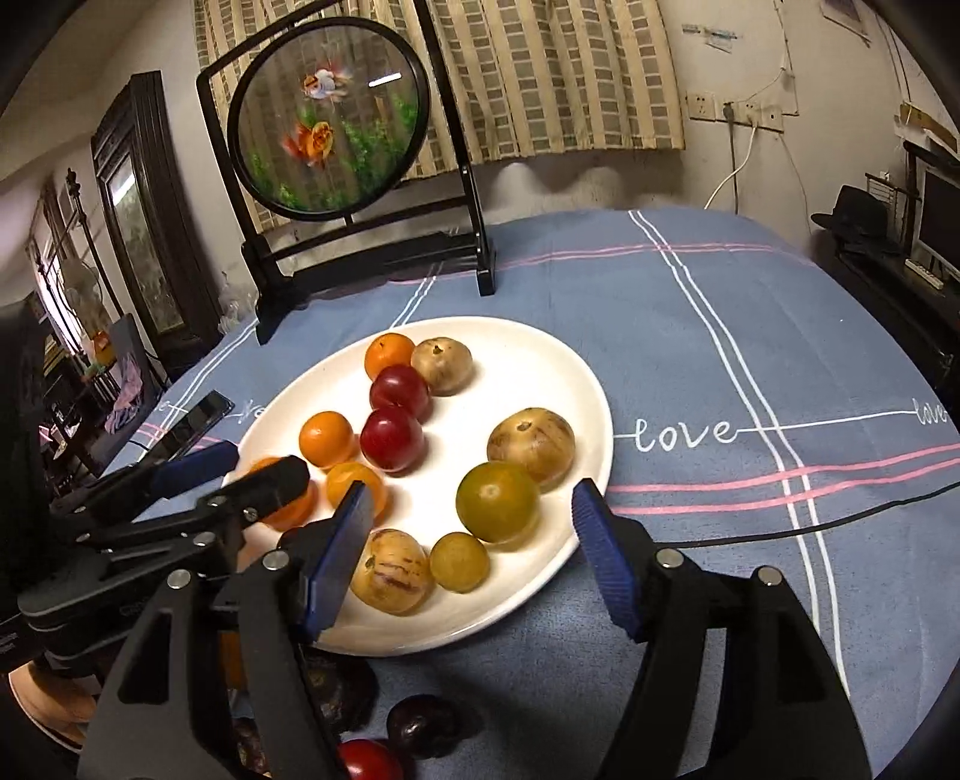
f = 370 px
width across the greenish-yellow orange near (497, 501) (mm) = 35
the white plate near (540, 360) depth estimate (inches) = 9.7
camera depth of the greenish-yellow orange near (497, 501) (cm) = 14.9
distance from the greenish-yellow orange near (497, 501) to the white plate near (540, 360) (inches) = 4.9
